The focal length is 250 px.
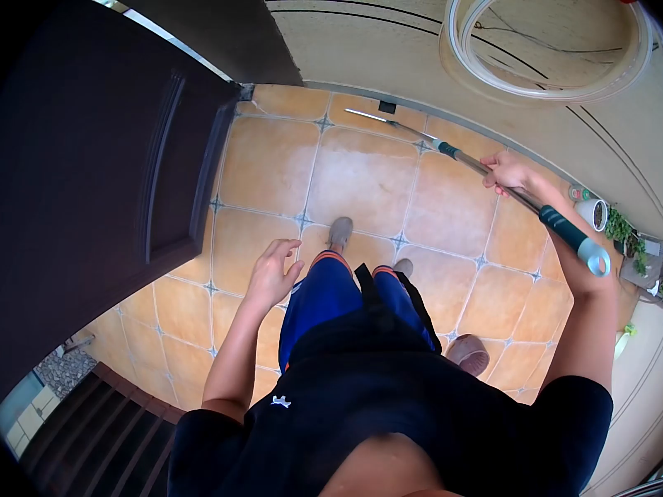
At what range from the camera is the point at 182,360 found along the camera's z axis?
153.0cm

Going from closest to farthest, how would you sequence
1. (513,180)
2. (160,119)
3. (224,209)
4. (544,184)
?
1. (544,184)
2. (513,180)
3. (160,119)
4. (224,209)

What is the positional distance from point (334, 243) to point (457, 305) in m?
0.804

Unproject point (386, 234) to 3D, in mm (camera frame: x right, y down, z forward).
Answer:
(274, -71, 1248)

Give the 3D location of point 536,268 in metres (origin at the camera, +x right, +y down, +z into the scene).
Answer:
(1.297, 0.118, 1.217)

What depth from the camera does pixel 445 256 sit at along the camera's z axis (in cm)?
125.1

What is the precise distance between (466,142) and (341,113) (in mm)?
643

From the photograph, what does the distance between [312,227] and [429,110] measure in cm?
84.8

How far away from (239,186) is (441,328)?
1396 mm

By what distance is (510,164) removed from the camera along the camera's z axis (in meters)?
0.320

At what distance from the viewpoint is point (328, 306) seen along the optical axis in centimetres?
47.5

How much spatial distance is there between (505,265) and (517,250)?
12.2 centimetres

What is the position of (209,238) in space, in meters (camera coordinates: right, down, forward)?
(-0.691, -0.063, 1.316)

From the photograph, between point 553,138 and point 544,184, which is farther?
point 553,138

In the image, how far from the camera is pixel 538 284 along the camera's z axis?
122.4 cm

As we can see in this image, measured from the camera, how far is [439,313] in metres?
1.306

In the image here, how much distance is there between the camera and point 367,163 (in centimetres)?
118.1

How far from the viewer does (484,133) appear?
3.373 feet

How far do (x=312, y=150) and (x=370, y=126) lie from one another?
1.008 feet

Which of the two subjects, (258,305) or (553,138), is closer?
(258,305)

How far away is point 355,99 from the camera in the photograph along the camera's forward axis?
108.9 cm

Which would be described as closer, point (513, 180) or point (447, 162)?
point (513, 180)

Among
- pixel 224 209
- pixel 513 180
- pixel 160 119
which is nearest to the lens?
pixel 513 180
